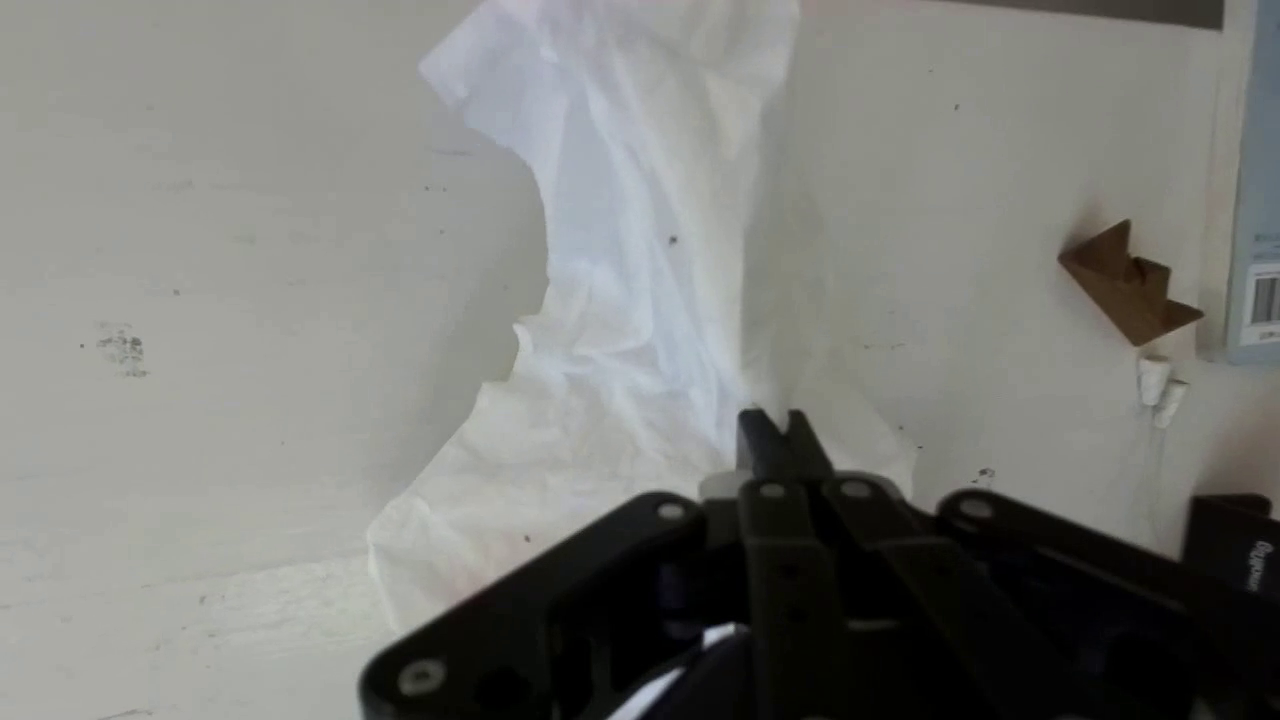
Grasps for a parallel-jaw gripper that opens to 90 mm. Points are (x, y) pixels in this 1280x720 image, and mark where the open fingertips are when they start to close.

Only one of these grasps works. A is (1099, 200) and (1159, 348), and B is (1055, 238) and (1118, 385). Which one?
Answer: A

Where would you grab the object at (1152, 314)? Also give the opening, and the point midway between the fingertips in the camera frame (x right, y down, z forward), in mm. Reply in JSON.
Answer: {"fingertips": [[1095, 330], [1151, 248]], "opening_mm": 44, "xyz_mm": [205, -32, 314]}

